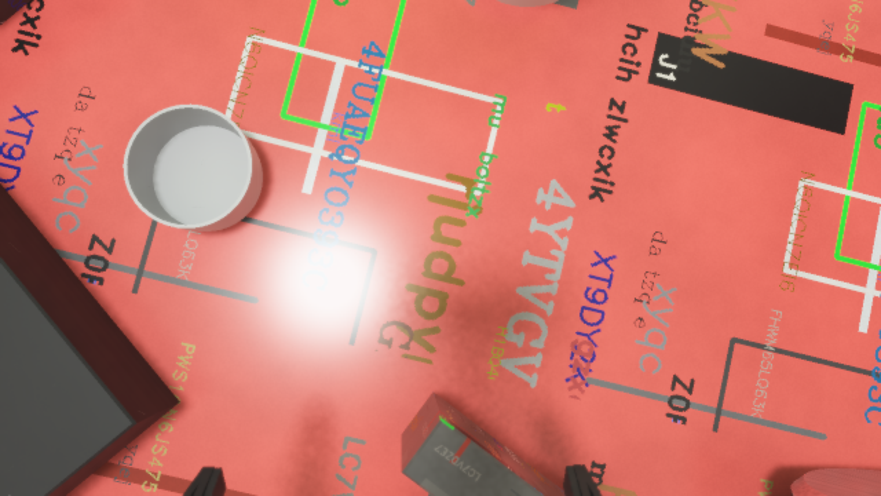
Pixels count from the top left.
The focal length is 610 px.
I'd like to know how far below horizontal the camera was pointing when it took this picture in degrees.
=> 84
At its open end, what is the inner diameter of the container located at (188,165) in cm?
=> 4.1
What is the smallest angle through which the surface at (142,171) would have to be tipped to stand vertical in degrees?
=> 3
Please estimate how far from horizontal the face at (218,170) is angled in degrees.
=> 0
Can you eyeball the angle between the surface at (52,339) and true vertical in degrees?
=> 88
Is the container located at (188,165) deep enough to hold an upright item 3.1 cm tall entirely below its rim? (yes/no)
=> No
